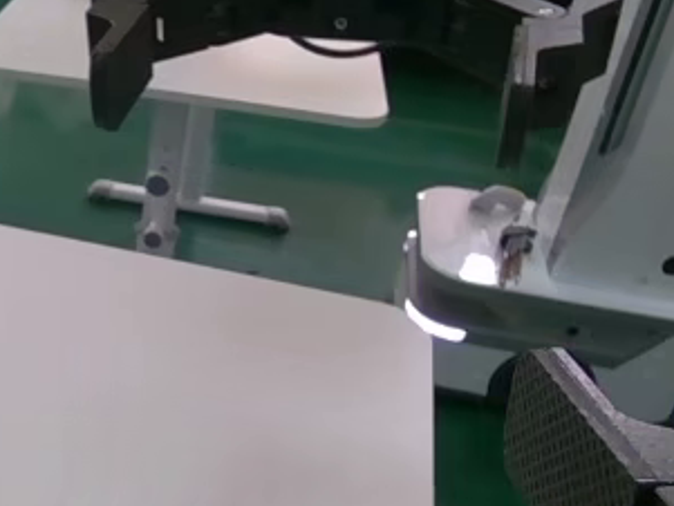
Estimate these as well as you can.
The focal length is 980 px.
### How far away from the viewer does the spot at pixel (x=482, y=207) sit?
Close to 2.321 m.

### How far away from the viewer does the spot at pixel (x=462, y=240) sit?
Close to 2.184 m.

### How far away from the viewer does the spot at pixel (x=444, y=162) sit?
Close to 3.436 m.

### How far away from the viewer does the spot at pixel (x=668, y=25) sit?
Close to 1.862 m.

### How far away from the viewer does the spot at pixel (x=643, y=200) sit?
Close to 2.037 m.

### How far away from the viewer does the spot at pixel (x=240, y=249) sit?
Close to 2.693 m.

